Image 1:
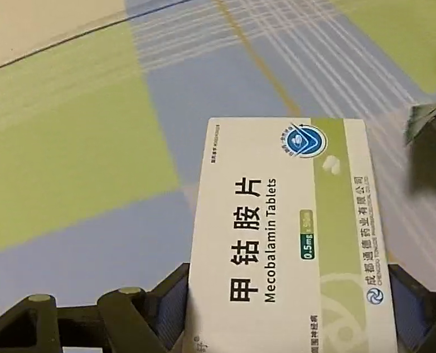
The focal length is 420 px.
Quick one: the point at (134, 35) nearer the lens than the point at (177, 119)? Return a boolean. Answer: False
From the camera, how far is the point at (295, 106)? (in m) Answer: ~0.222 metres.
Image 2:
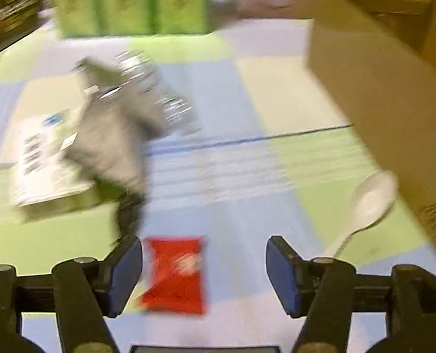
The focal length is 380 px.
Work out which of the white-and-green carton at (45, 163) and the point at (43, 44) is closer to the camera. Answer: The white-and-green carton at (45, 163).
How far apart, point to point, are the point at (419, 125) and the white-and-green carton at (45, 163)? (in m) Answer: ~0.332 metres.
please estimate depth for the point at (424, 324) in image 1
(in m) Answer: ~0.098 metres.
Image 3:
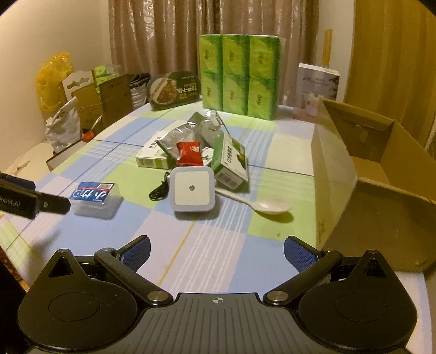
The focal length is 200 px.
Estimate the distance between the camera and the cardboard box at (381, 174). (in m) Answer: ~0.377 metres.
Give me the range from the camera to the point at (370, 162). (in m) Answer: ~0.413 metres.
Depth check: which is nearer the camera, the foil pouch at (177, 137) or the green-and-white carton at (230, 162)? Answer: The green-and-white carton.
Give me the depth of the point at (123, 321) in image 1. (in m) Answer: ~0.088 metres.
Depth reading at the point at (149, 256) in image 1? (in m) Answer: ~0.183 metres.
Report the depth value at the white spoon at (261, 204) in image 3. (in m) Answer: ~0.303 metres.
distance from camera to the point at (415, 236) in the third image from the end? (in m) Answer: ~0.167 metres.
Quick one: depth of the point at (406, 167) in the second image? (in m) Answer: ~0.325 metres.
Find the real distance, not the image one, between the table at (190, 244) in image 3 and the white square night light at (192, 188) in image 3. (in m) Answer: ~0.078 metres.
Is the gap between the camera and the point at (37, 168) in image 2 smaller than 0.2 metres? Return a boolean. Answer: False
